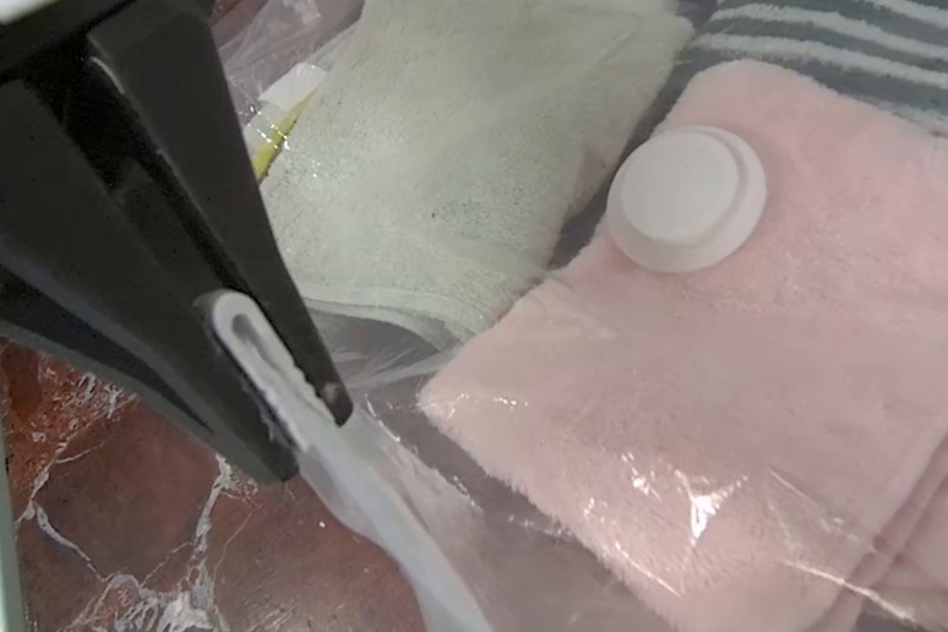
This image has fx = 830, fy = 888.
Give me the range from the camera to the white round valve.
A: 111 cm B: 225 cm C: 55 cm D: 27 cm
D
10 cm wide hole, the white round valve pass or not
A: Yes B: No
A
